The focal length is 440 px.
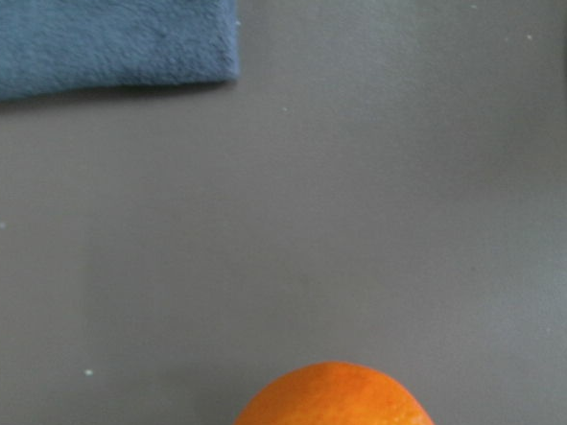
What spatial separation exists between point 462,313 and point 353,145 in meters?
0.079

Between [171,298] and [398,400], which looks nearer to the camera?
[398,400]

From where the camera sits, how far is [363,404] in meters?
0.118

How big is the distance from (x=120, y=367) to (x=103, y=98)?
109 mm

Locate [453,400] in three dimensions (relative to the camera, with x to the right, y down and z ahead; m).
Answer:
(0.065, 0.072, 0.168)

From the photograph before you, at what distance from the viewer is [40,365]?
0.584ft

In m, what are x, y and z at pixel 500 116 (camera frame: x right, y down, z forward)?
(0.087, -0.039, 0.176)

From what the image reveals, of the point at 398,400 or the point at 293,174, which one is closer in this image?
the point at 398,400

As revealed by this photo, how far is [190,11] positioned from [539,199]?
155mm

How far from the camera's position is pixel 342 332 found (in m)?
0.173

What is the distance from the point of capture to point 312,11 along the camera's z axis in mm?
183

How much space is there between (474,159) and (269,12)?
0.338 feet

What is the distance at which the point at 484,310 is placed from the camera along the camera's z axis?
0.171m

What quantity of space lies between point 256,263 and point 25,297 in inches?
3.71

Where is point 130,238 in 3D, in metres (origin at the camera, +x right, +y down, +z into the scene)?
(-0.061, 0.010, 0.180)

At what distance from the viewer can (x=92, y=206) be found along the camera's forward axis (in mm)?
182

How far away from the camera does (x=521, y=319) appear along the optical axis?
170 millimetres

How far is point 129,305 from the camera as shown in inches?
7.00

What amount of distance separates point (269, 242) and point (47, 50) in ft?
0.373

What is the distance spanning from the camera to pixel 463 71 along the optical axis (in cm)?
17.8

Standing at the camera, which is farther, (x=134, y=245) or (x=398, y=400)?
(x=134, y=245)
